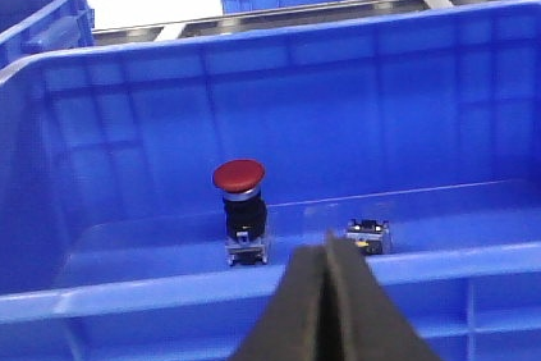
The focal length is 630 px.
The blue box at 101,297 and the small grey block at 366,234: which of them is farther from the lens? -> The small grey block.
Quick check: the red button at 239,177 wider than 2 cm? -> Yep.
